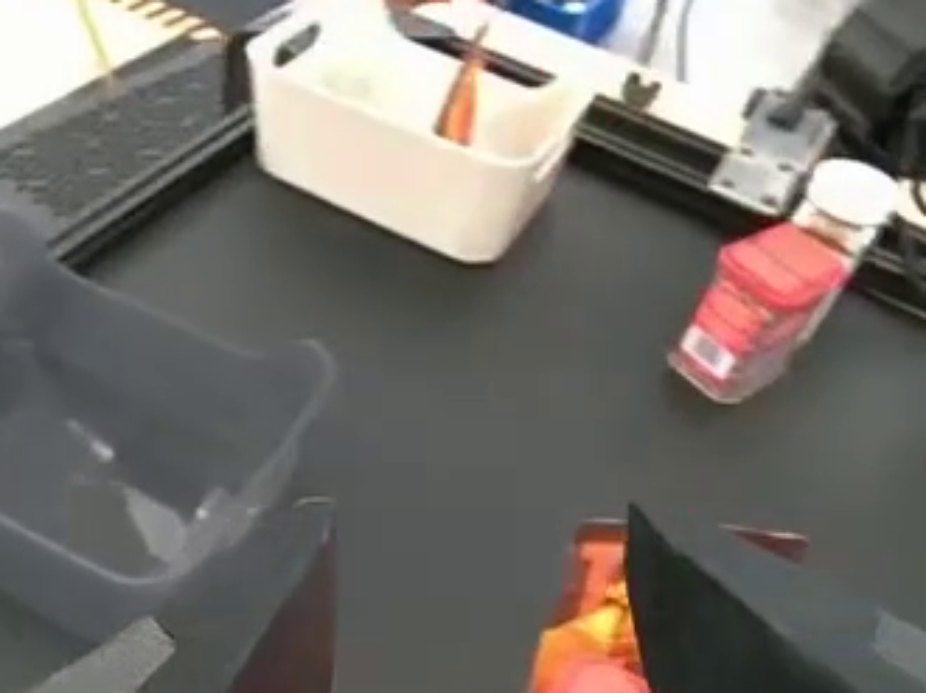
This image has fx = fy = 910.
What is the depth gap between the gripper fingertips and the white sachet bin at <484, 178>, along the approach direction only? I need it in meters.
0.433 m.
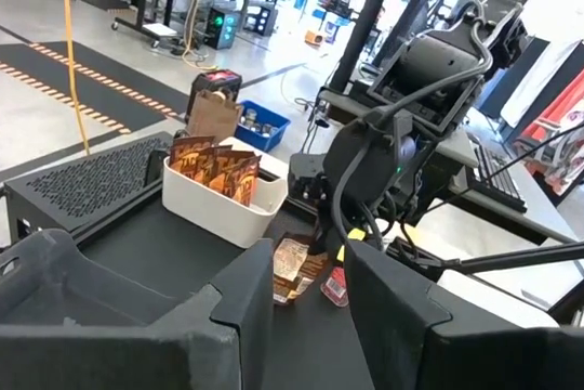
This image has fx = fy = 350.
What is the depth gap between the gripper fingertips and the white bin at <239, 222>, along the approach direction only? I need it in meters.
0.398 m.
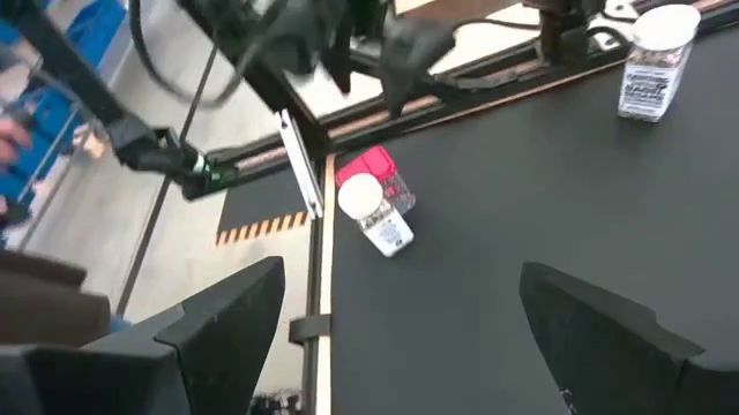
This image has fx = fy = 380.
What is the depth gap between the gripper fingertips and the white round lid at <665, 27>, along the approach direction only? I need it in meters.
0.271 m.
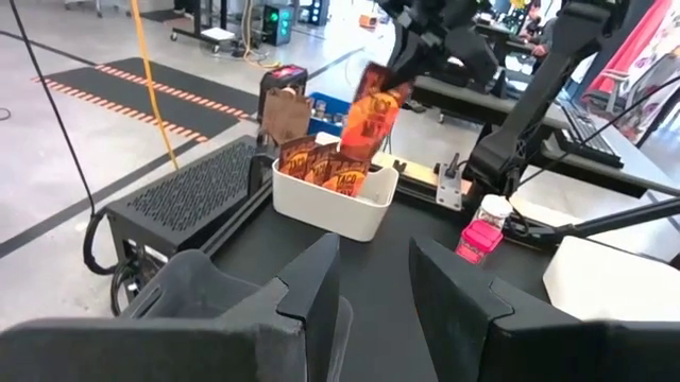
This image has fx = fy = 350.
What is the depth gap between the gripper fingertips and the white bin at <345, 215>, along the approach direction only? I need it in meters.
0.396 m.
